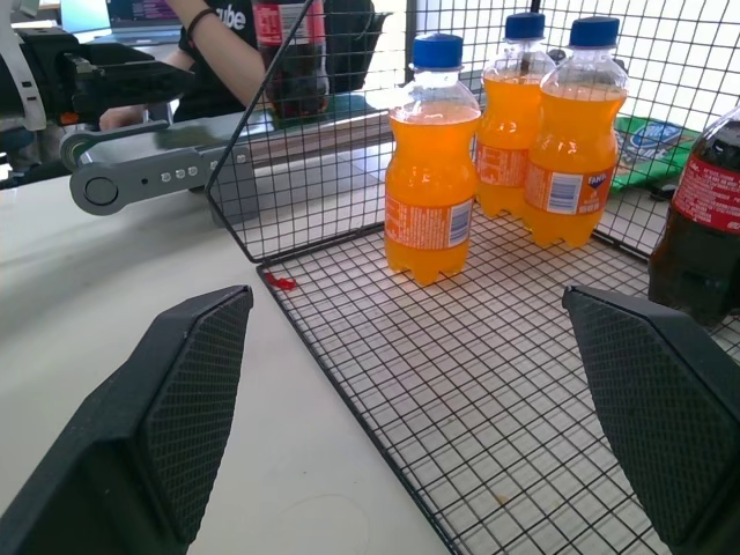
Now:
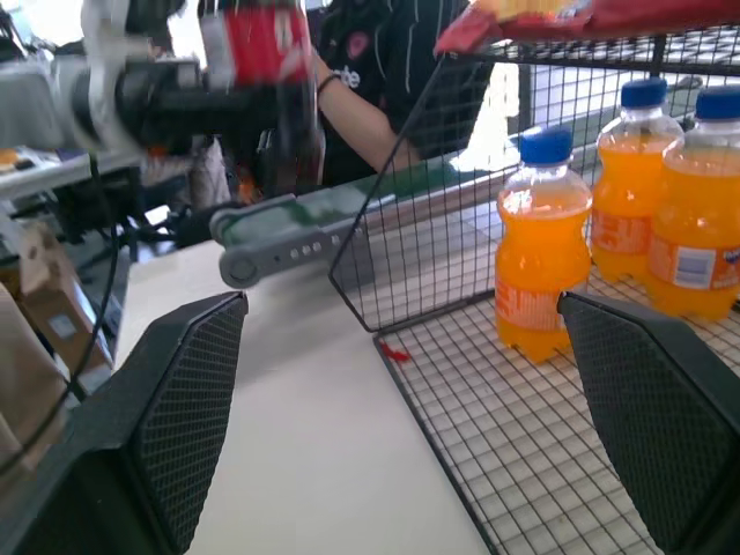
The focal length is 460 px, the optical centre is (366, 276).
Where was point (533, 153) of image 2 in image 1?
[425, 56]
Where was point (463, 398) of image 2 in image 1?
[353, 320]
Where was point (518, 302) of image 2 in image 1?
[408, 220]
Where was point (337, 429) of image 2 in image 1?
hidden
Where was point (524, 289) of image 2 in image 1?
[414, 205]
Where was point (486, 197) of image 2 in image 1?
[376, 135]
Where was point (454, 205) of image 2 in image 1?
[345, 140]
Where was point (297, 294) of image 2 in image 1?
[170, 227]
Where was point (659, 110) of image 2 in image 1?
[537, 44]
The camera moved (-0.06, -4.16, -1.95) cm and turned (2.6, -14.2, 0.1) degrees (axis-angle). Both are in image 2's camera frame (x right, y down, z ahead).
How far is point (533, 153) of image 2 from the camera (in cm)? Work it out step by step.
Same point in image 1: (425, 56)
Lens distortion: small
Corrected for the turn = (425, 56) rotated by (-2.6, 14.2, -0.1) degrees = (544, 68)
Parallax in y = 68 - 153 = -85 px
Pixels from centre = 68 - 276 = -208 px
Depth = (focal length · move down - pixels from centre · move ahead) / parallax = (460 · (-4.16) - (-208) · (-1.95)) / (-85) = (-1913.6 - 405.6) / (-85) = -2319.2 / (-85) = 27.3 cm
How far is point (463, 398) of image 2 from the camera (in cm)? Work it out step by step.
Same point in image 1: (353, 320)
Lens distortion: small
Corrected for the turn = (353, 320) rotated by (-2.6, 14.2, -0.1) degrees = (469, 343)
Parallax in y = 343 - 398 = -55 px
Pixels from centre = 343 - 276 = 67 px
Depth = (focal length · move down - pixels from centre · move ahead) / parallax = (460 · (-4.16) - 67 · (-1.95)) / (-55) = (-1913.6 - (-130.65)) / (-55) = -1782.95 / (-55) = 32.4 cm
